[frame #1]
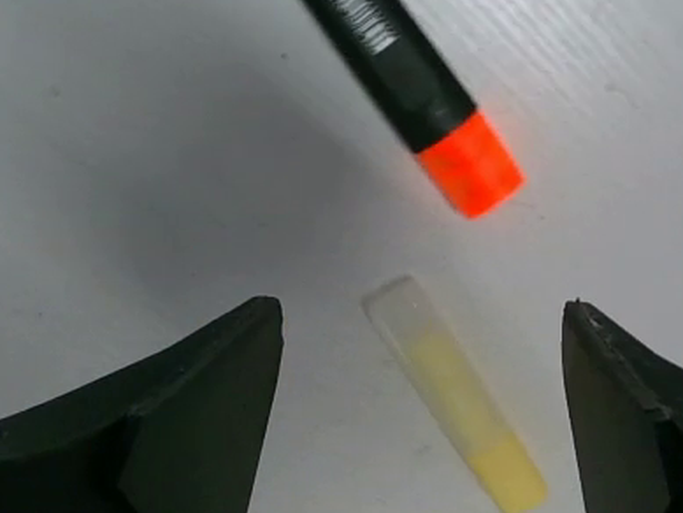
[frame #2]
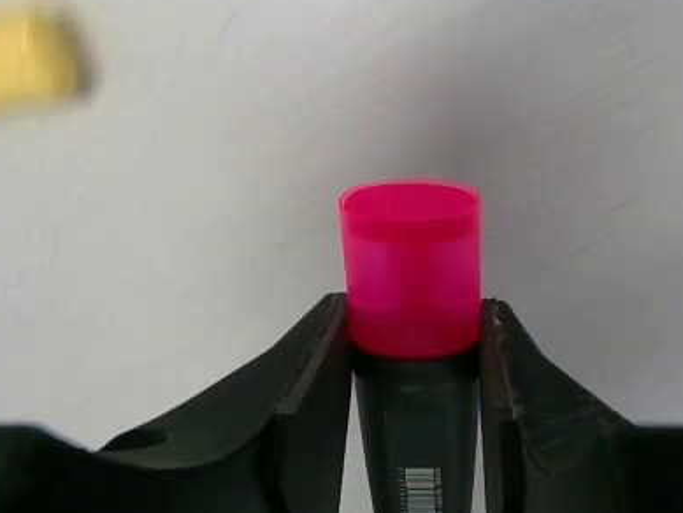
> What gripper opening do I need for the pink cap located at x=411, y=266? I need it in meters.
~0.026 m
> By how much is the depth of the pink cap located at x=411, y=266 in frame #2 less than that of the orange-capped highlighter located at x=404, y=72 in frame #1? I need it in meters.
0.104 m
